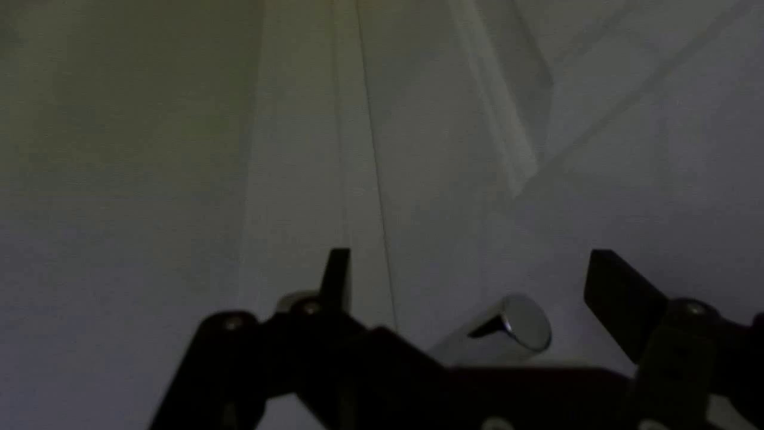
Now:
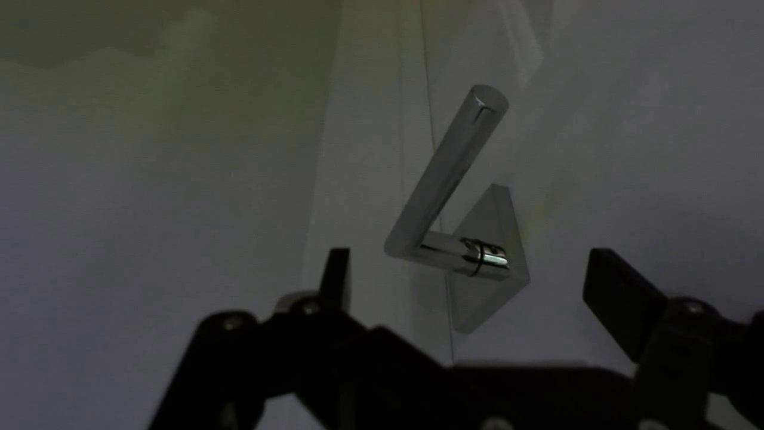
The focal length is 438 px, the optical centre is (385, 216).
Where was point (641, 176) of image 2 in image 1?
hidden
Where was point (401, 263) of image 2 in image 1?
hidden
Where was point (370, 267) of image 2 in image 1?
hidden
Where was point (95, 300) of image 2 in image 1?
out of view
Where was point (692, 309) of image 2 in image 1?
on the gripper
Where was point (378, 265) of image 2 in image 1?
hidden
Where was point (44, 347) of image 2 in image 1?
out of view
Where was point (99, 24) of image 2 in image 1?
out of view
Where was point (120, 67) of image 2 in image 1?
out of view
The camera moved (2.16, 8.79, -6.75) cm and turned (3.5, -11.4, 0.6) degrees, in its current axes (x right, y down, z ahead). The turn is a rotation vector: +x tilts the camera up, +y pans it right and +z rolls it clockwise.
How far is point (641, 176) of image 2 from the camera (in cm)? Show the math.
Match in image 1: hidden, so can't triangulate
Estimated depth ≈ 18.4 cm
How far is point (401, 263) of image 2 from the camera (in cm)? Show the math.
Match in image 1: hidden, so can't triangulate
Estimated depth ≈ 32.0 cm
